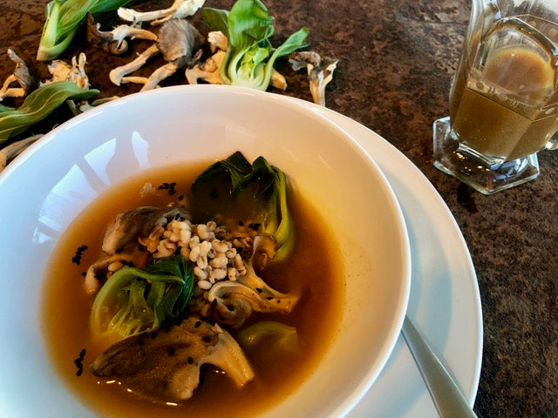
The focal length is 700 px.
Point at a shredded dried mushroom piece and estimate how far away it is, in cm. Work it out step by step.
Pixel: (315, 71)
Endpoints: (303, 51), (324, 105)
Size in the image = sqrt((324 - 303)^2 + (105 - 51)^2) = 58 px
True size ≈ 3.7 cm
Distance from the camera = focal length * true size / size in the image = 700 * 3.7 / 58 = 44.7 cm
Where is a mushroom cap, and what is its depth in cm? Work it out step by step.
Pixel: (179, 40)
Endpoints: (159, 41), (202, 38)
Size in the image = sqrt((202 - 159)^2 + (41 - 38)^2) = 43 px
True size ≈ 2.8 cm
Distance from the camera = focal length * true size / size in the image = 700 * 2.8 / 43 = 45.6 cm
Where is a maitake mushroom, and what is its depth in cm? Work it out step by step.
Pixel: (173, 360)
Endpoints: (91, 369), (242, 353)
Size in the image = sqrt((242 - 91)^2 + (369 - 353)^2) = 152 px
True size ≈ 6.8 cm
Distance from the camera = focal length * true size / size in the image = 700 * 6.8 / 152 = 31.3 cm
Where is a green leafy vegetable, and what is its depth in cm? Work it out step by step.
Pixel: (262, 194)
Endpoints: (223, 159), (293, 243)
Size in the image = sqrt((293 - 223)^2 + (243 - 159)^2) = 109 px
True size ≈ 5.6 cm
Distance from the camera = focal length * true size / size in the image = 700 * 5.6 / 109 = 36.0 cm
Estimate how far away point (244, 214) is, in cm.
37.0
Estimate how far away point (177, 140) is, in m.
0.37
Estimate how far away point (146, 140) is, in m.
0.37
